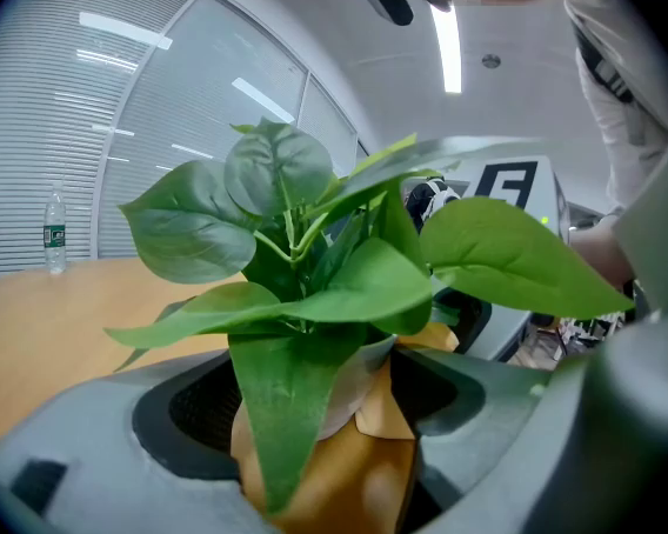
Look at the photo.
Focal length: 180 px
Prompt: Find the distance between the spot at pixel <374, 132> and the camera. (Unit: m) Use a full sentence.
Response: The estimated depth of the spot at pixel <374, 132> from the camera is 2.636 m.

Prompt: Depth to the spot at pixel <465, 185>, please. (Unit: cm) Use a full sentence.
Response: The estimated depth of the spot at pixel <465, 185> from the camera is 246.4 cm.

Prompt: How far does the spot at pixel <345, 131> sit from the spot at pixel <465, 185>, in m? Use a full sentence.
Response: As the crow flies, the spot at pixel <465, 185> to the spot at pixel <345, 131> is 2.153 m.

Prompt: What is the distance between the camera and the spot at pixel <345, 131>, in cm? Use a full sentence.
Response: In camera coordinates, the spot at pixel <345, 131> has a depth of 186.1 cm.

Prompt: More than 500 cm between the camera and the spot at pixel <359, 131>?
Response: no

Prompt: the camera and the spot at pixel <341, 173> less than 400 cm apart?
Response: yes

